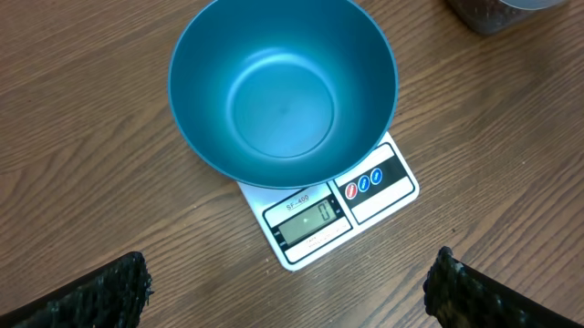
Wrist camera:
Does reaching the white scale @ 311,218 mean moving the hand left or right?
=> Right.
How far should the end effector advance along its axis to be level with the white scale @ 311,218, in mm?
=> Approx. 156 millimeters.
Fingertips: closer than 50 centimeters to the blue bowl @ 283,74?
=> Yes.
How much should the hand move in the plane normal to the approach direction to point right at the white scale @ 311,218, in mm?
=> Right: 18 millimeters, down: 94 millimeters.
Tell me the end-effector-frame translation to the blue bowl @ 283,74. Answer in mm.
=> Left: 9 millimeters, up: 24 millimeters, forward: 231 millimeters.
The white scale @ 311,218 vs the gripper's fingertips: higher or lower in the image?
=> Higher.
